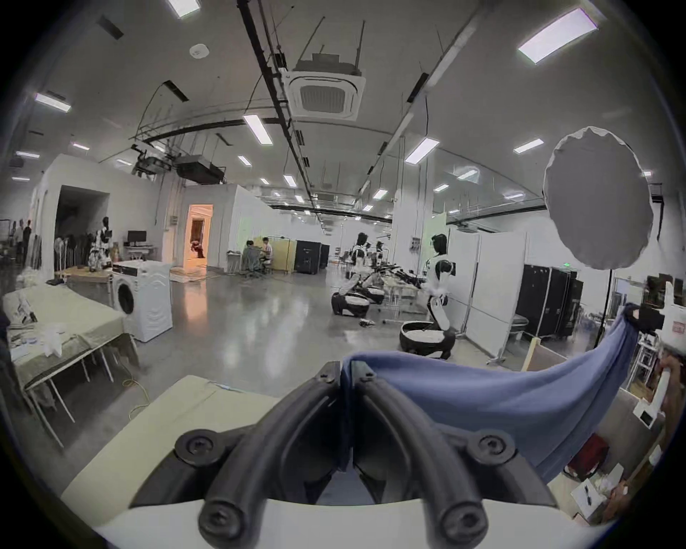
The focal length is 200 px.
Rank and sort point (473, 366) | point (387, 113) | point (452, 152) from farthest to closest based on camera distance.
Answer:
1. point (452, 152)
2. point (387, 113)
3. point (473, 366)

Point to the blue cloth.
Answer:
(483, 401)

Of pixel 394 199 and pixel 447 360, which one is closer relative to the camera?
pixel 447 360

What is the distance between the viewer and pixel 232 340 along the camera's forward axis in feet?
7.207

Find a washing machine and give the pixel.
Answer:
(142, 296)

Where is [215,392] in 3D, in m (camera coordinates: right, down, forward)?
(-0.613, 0.567, 0.748)

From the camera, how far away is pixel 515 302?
78.23 inches

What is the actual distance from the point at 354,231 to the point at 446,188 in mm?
4421

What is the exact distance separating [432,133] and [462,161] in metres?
1.923

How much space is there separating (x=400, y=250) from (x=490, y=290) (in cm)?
336.5

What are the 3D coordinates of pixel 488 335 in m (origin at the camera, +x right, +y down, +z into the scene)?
(2.119, 0.883, 2.379)

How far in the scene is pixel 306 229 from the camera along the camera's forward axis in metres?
8.280

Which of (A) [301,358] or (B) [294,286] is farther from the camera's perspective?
(B) [294,286]

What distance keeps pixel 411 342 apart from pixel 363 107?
18.516ft

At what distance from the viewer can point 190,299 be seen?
10.574ft

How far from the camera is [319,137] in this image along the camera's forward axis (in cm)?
595.7

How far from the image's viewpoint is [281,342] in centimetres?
241.2

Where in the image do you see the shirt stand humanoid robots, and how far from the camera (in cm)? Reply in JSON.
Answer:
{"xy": [437, 266], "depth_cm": 222.8}

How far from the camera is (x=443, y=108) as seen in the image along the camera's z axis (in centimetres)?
349.7

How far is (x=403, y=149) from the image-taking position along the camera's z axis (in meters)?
5.434
